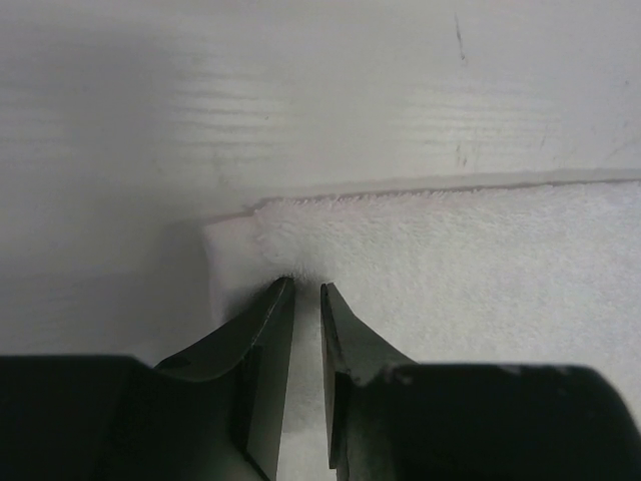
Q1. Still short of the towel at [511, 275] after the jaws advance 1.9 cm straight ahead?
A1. yes

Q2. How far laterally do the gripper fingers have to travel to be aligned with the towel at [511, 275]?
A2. right 10.3 cm

